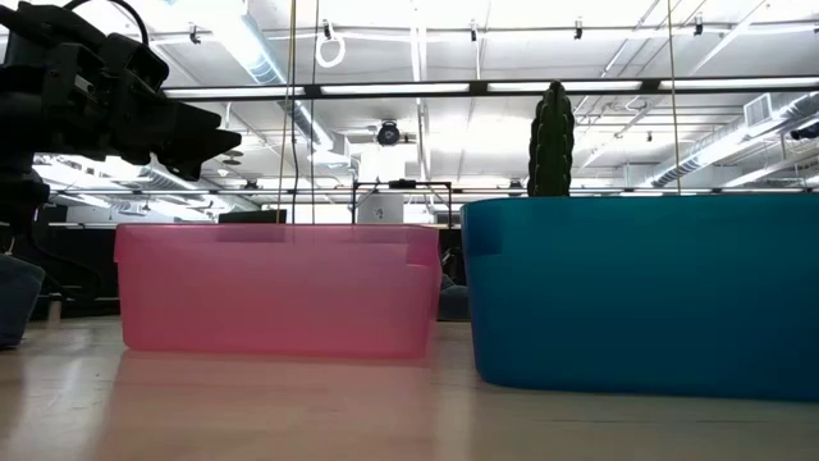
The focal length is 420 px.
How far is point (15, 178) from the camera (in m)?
0.41
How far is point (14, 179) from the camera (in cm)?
40.4
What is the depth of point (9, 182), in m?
0.40
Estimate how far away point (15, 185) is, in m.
0.41
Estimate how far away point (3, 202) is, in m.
0.41
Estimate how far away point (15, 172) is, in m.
0.41
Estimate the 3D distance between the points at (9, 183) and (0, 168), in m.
0.02
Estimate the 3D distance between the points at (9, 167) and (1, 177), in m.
0.01
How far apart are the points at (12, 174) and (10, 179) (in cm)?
0.5
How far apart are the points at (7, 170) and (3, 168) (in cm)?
0.4
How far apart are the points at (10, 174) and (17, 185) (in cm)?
1.1
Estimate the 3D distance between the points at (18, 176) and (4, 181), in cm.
1.4
